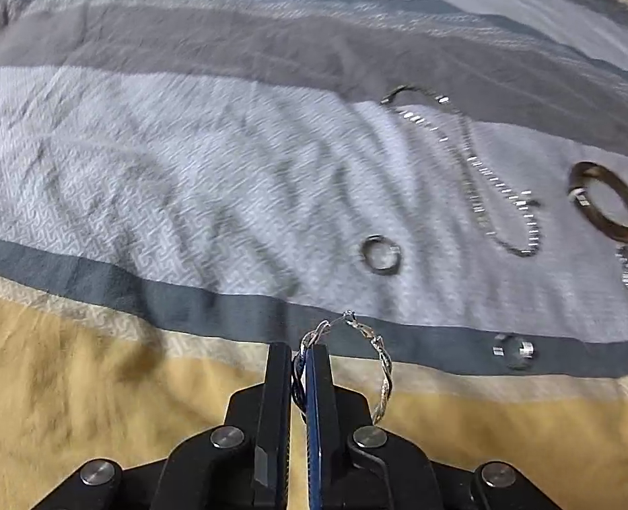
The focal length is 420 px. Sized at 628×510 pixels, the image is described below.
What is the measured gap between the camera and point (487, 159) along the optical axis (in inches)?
10.54

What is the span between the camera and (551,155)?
282 mm

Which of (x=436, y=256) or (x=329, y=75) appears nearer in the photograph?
(x=436, y=256)

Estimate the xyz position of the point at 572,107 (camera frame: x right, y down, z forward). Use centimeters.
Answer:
(25.3, -14.2, 33.0)

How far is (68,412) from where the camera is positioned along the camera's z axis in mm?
147

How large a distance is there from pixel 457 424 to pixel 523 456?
1.53 inches

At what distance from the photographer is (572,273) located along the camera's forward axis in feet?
0.716

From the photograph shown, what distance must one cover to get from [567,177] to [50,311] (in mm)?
344

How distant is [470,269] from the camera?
213 millimetres

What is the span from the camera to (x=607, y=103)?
1.166ft

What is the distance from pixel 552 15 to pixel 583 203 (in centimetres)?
49.8

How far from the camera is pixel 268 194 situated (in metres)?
0.230

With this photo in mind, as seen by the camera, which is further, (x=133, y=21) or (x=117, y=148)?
(x=133, y=21)

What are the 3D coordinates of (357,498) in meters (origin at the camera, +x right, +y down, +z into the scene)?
(0.008, 0.043, 0.064)

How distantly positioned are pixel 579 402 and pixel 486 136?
0.199 metres

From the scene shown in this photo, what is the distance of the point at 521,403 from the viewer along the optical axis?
0.174 metres

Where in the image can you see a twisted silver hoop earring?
[359,369]

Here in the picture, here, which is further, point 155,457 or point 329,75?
point 329,75
